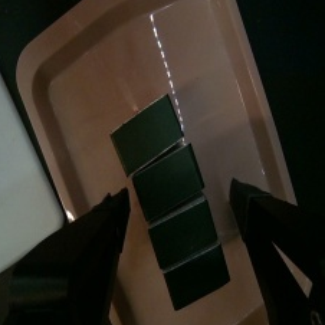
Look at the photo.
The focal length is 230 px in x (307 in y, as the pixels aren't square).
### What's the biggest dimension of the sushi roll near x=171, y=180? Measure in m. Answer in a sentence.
The estimate for the length of the sushi roll near x=171, y=180 is 0.035 metres.

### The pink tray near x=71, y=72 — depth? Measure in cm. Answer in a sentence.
The pink tray near x=71, y=72 has a depth from the camera of 16.1 centimetres.

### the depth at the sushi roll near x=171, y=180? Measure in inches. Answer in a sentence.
Seen from the camera, the sushi roll near x=171, y=180 lies at a depth of 5.0 inches.

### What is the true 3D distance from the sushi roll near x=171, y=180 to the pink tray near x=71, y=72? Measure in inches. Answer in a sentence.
The real-world distance between the sushi roll near x=171, y=180 and the pink tray near x=71, y=72 is approximately 3.9 inches.

